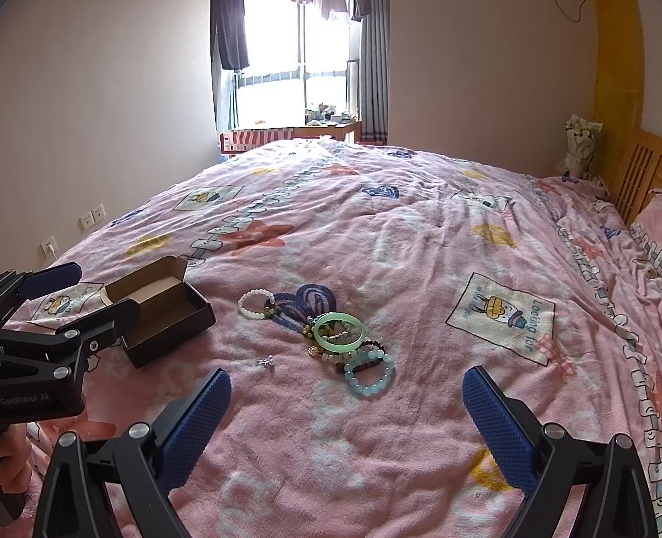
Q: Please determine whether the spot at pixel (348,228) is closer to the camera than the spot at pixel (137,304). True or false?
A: False.
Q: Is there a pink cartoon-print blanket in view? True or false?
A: True.
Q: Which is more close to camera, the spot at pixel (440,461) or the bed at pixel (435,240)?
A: The spot at pixel (440,461).
